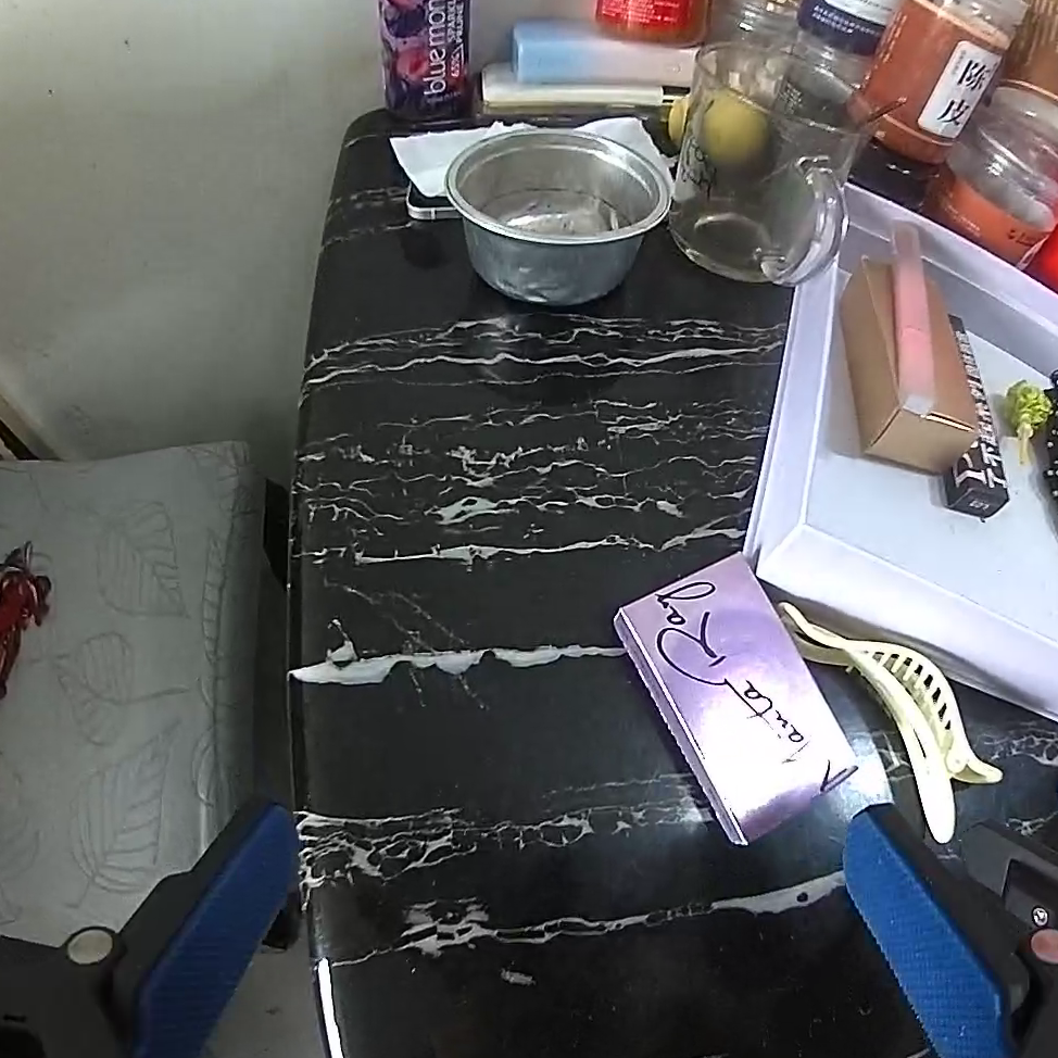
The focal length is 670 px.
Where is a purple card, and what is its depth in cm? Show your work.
Pixel: (744, 710)
Edge pixels: (675, 582), (800, 811)
Size in pixels = sqrt((800 - 675)^2 + (811 - 582)^2) = 261 px
True size ≈ 8.9 cm
Distance from the camera = focal length * true size / size in pixels = 670 * 8.9 / 261 = 22.8 cm
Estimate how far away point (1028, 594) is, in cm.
25.7
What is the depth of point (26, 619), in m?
0.481
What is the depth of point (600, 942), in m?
0.200
